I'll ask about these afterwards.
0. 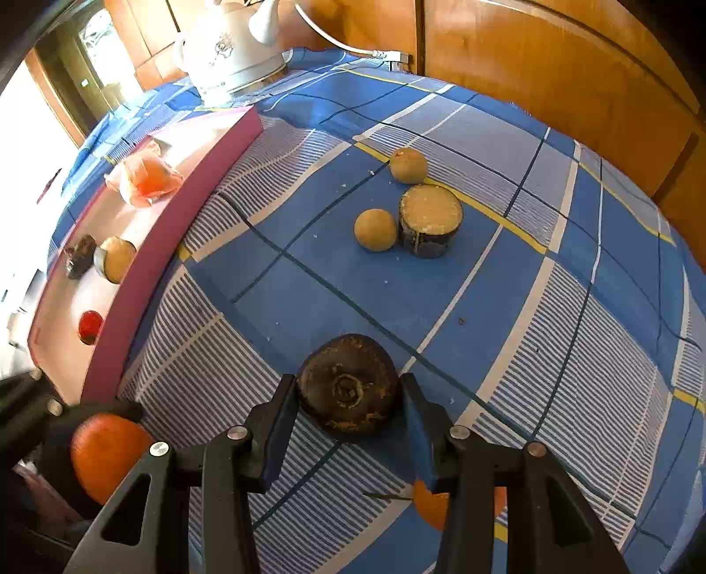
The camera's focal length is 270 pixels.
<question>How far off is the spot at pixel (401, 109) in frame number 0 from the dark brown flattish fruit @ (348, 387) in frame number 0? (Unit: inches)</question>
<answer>About 10.2 in</answer>
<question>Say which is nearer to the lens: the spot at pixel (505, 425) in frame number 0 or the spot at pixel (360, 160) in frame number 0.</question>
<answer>The spot at pixel (505, 425) in frame number 0</answer>
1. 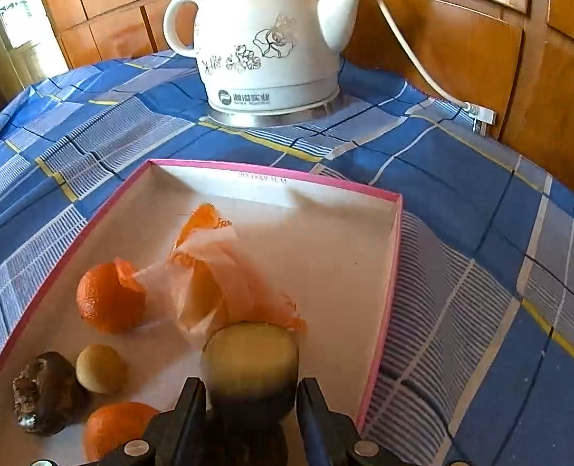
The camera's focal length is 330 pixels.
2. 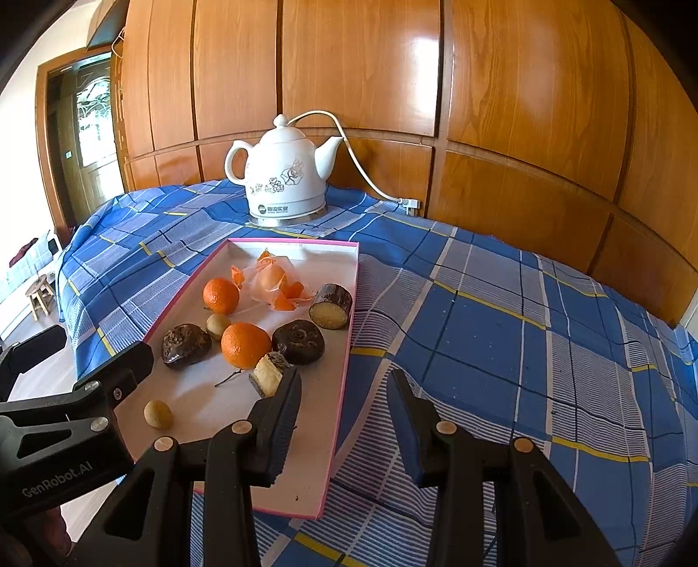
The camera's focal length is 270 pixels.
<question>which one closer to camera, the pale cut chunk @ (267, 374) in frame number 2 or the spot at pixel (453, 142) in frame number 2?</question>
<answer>The pale cut chunk @ (267, 374) in frame number 2</answer>
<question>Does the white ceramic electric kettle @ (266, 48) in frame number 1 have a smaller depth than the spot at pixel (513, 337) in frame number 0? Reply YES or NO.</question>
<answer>NO</answer>
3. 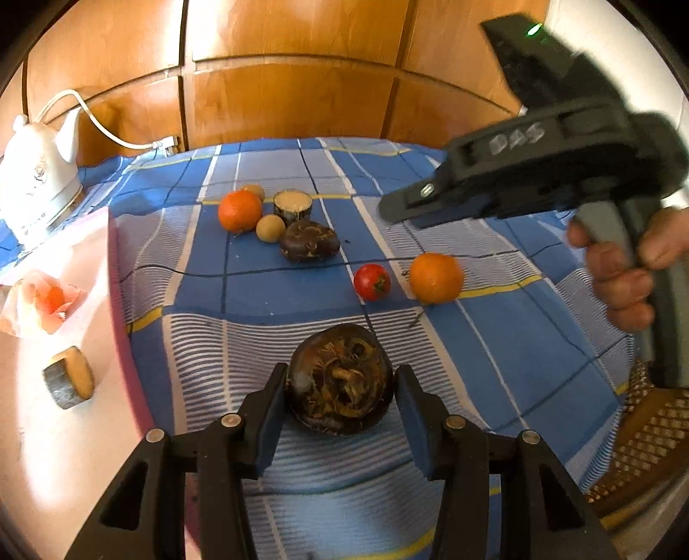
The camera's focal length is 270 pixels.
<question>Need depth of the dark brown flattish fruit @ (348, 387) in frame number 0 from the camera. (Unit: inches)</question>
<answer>About 4.0 in</answer>
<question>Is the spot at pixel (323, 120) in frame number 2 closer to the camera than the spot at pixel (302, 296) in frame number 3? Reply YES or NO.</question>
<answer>NO</answer>
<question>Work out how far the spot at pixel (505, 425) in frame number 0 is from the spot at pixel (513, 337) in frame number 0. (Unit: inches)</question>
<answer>About 1.8 in</answer>
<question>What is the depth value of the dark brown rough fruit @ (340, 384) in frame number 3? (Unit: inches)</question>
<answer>About 4.0 in</answer>
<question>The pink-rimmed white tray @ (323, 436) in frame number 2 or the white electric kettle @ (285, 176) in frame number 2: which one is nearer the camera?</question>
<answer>The pink-rimmed white tray</answer>
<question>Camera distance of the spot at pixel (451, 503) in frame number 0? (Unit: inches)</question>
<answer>About 2.1 in</answer>
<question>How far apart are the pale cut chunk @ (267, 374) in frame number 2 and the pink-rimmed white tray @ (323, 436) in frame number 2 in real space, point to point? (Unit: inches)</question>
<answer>About 2.3 in</answer>
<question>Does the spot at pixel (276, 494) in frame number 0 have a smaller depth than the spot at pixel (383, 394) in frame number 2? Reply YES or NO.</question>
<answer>YES</answer>
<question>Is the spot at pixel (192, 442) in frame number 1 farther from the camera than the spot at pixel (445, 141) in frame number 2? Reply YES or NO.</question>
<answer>NO</answer>
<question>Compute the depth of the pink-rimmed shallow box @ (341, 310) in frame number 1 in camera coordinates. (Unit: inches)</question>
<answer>About 6.5 in</answer>
